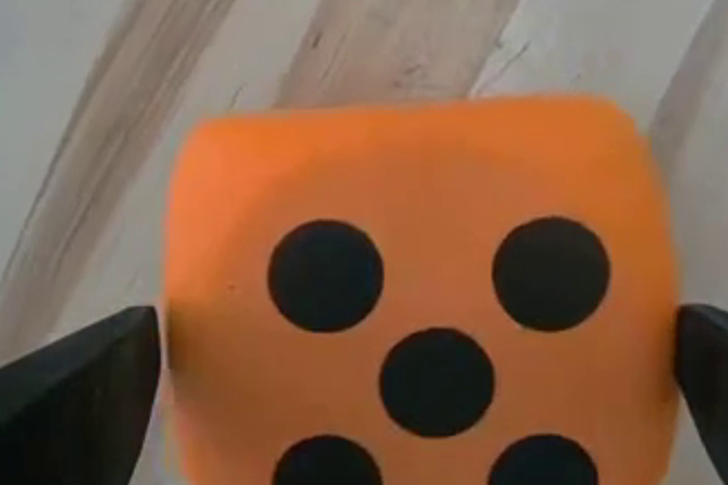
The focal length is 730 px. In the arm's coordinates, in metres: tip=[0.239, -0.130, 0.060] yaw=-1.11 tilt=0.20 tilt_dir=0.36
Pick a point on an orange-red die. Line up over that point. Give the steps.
Orange-red die: pixel (420, 246)
Spot straight below the gripper: (421, 331)
Error right in the picture ~ -0.001 m
Error up in the picture ~ 0.014 m
Picture right, in the arm's axes = (cos(yaw), sin(yaw)) = (cos(-1.11), sin(-1.11)) = (0.445, -0.896)
Picture up, in the arm's axes = (-sin(yaw), cos(yaw)) = (0.896, 0.445)
Move = error right * picture right + error up * picture up = -0.001 * (0.445, -0.896) + 0.014 * (0.896, 0.445) = (0.012, 0.007) m
Target = tip + move = (0.239, -0.130) + (0.012, 0.007) = (0.251, -0.123) m
Distance to move = sqrt(0.012**2 + 0.007**2) = 0.014 m
Lined up before the move (within 0.02 m)? 0.014 < 0.02, so yes
